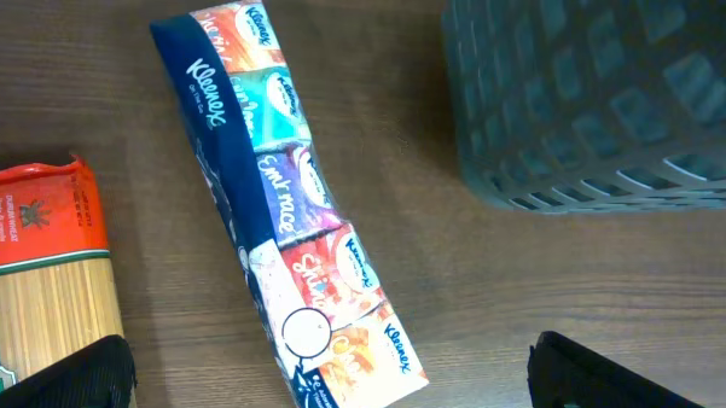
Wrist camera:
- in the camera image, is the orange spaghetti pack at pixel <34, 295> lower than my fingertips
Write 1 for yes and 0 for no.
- 0.
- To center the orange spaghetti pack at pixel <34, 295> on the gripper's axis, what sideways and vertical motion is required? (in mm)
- Left 171 mm, down 62 mm.
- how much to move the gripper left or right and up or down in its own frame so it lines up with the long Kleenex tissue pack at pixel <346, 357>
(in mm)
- Right 4 mm, down 91 mm.
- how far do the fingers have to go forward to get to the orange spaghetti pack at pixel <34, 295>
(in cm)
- 10.5 cm.
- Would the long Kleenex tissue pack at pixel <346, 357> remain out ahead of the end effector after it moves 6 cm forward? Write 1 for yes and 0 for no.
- 1
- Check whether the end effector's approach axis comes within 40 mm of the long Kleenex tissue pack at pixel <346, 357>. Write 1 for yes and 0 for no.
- 0
